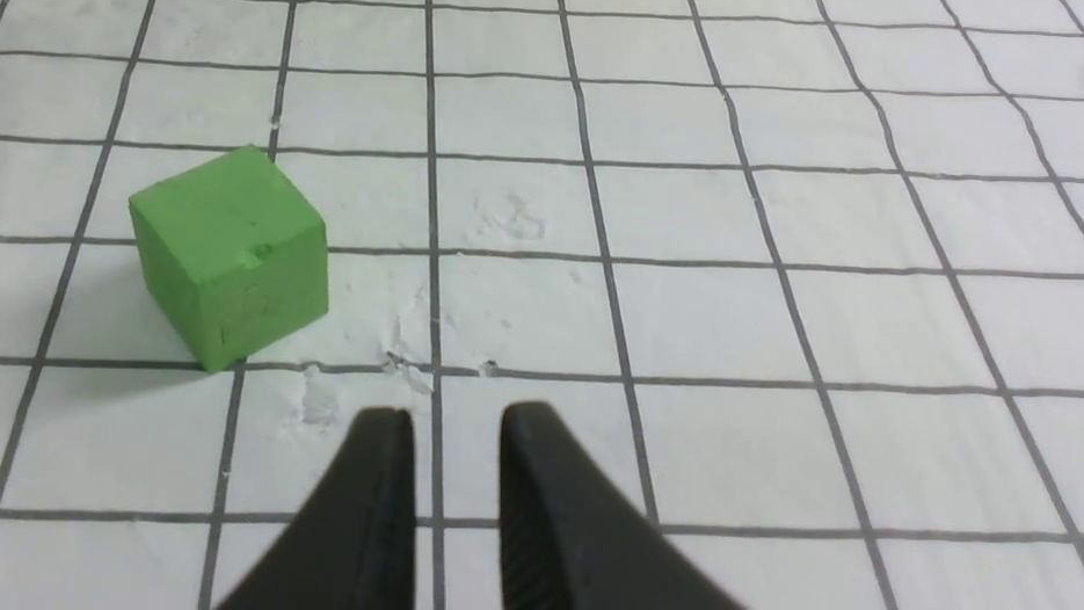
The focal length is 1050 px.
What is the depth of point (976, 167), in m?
0.326
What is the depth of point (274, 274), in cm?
24.3
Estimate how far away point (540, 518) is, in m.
0.090
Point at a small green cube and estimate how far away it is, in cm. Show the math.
Location: (227, 225)
Endpoints: (193, 170), (277, 339)
Apparent size = sqrt((277 - 193)**2 + (339 - 170)**2) = 189 px
Physical size ~ 4.6 cm
Distance from the camera = focal length * physical size / apparent size = 1050 * 4.6 / 189 = 25.6 cm
